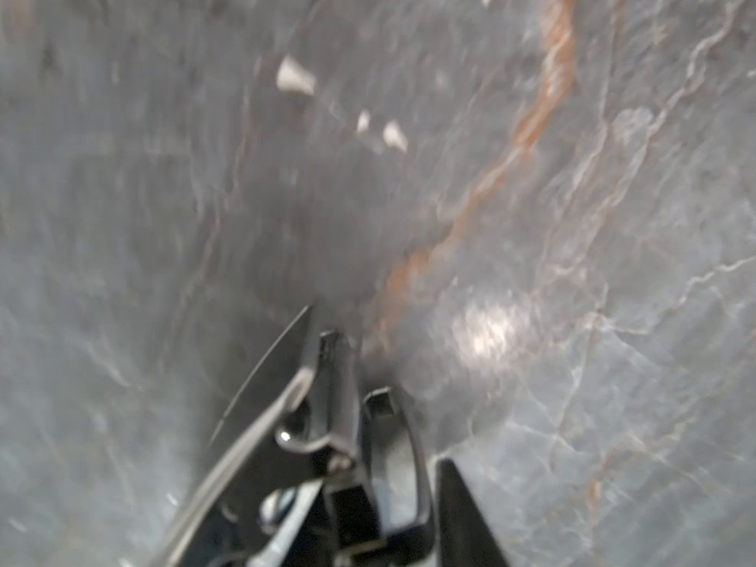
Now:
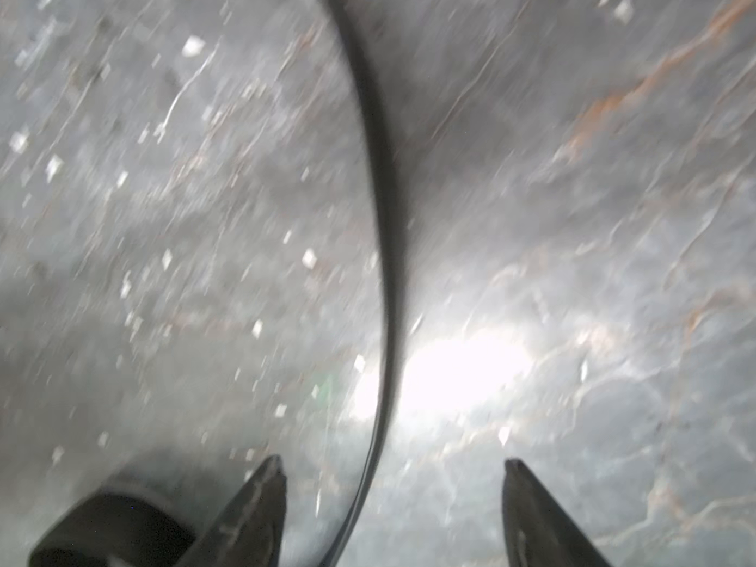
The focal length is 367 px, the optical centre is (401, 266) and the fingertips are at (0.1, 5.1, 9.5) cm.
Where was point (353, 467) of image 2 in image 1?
out of view
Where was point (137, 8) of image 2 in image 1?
out of view
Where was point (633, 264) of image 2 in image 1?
[508, 453]
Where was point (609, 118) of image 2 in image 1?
[421, 283]
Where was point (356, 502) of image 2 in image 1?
out of view
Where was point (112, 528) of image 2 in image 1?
out of view
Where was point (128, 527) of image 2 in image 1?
out of view
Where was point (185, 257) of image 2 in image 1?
out of view
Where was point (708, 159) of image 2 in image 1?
[559, 305]
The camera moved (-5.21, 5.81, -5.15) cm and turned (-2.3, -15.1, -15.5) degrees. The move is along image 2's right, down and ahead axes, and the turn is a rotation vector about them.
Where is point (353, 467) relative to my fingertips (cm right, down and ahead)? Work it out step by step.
Match in image 1: out of view, so can't triangulate
Depth by eye: about 20.9 cm
Right of the camera: about -2.7 cm
Down from the camera: about 10.7 cm
Offset = (right, down, depth) - fingertips = (-2.7, 10.7, 20.9) - (0.1, 5.1, 9.5) = (-2.8, 5.6, 11.4) cm
Is that point where the fingertips would close? no
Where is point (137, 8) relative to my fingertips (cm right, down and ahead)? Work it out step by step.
Match in image 1: out of view, so can't triangulate
Depth by eye: about 17.2 cm
Right of the camera: about -12.4 cm
Down from the camera: about -11.3 cm
Offset = (right, down, depth) - fingertips = (-12.4, -11.3, 17.2) - (0.1, 5.1, 9.5) = (-12.5, -16.4, 7.7) cm
Is that point where the fingertips would close? no
